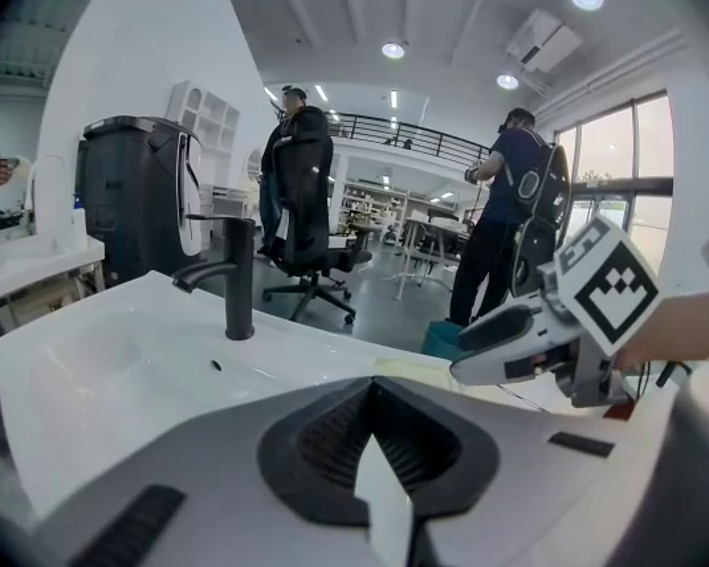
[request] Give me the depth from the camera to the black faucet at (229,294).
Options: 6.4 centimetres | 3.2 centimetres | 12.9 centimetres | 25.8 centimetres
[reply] 25.8 centimetres
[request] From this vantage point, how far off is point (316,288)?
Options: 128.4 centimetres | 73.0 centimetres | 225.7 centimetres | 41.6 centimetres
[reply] 128.4 centimetres
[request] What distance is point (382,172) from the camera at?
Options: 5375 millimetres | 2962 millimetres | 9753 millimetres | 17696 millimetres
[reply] 5375 millimetres
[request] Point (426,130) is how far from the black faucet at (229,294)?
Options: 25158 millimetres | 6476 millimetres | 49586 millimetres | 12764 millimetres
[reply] 6476 millimetres
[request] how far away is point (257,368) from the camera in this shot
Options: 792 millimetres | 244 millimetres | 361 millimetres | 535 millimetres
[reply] 244 millimetres
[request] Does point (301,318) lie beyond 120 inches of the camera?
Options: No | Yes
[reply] No
